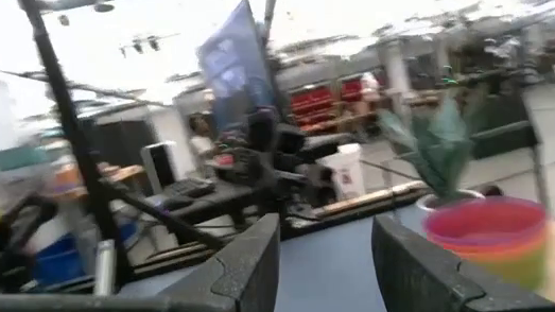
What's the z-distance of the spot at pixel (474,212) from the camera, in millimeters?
397 millimeters.
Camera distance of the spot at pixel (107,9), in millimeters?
3857 millimeters.
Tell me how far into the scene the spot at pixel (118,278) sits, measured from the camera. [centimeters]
75.8 centimeters.
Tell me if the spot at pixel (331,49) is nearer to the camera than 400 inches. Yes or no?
Yes.
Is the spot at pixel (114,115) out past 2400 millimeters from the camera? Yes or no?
Yes.
